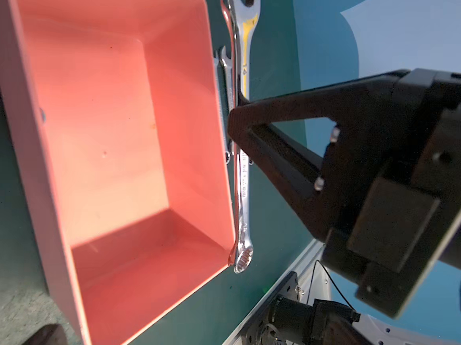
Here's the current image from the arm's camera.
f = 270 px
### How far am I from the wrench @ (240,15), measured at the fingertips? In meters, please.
Around 0.15m.

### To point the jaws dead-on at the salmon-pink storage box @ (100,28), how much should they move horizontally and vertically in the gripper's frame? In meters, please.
Left: 0.09m, then up: 0.08m.

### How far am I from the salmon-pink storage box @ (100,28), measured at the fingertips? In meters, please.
Around 0.24m.

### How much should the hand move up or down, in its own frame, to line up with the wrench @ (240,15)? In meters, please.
Up: 0.09m.

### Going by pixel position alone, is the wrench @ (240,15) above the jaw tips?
Yes.

